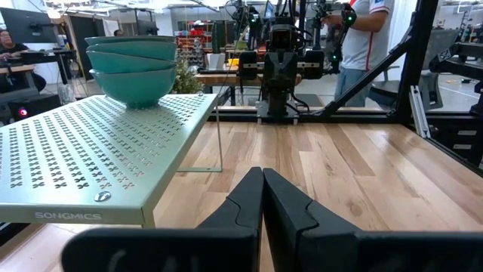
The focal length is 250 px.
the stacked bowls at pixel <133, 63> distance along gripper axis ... 237 millimeters
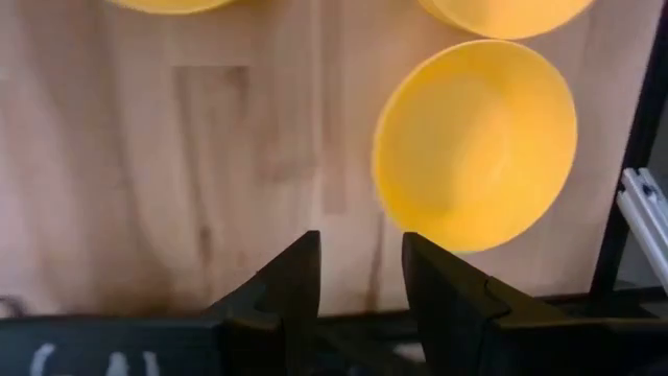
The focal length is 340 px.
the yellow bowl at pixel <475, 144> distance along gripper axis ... 148 millimeters
